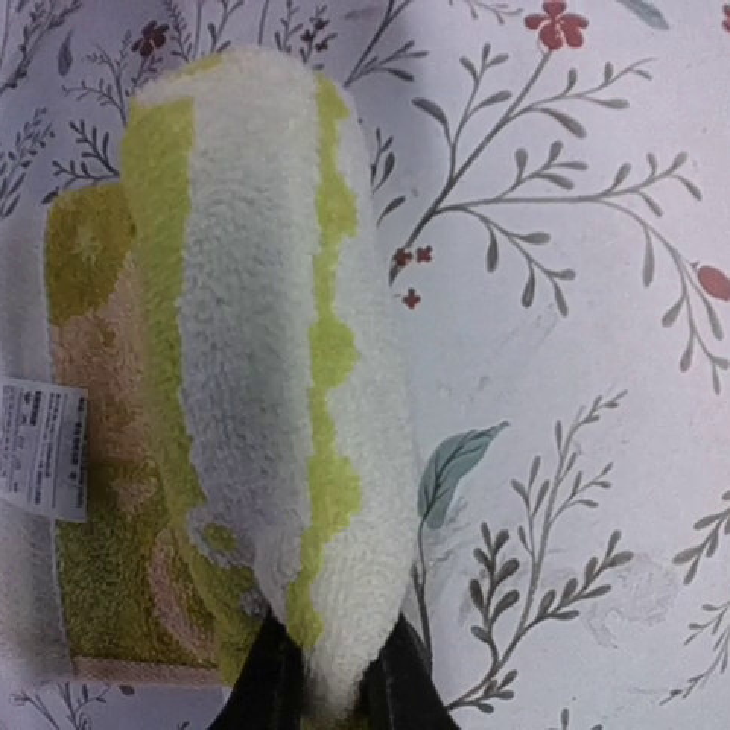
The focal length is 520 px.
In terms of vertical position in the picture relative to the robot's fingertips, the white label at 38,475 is further up.
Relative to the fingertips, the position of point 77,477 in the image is higher.
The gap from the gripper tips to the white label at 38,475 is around 8.8 centimeters.
